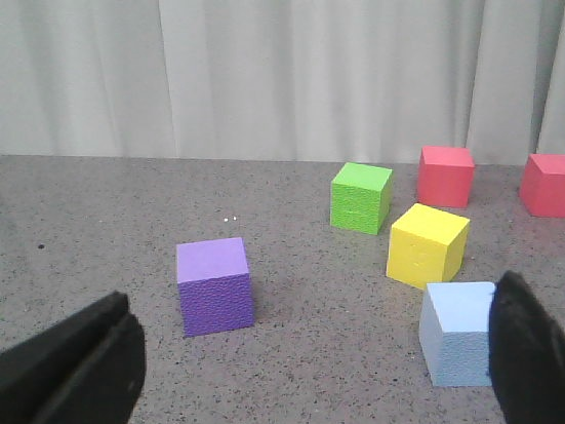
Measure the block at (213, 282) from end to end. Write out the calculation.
True size ≈ 8.2 cm
Edge pixels: (208, 240), (220, 331)
Apparent size = √((220 - 208)² + (331 - 240)²) = 92 px
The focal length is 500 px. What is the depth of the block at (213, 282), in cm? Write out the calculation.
Depth = focal length · true size / apparent size = 500 · 8.2 / 92 = 44.6 cm
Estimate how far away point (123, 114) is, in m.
0.734
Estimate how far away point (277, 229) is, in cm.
59.8
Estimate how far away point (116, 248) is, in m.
0.556
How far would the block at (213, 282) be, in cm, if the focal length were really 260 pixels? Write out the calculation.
Depth = focal length · true size / apparent size = 260 · 8.2 / 92 = 23.2 cm
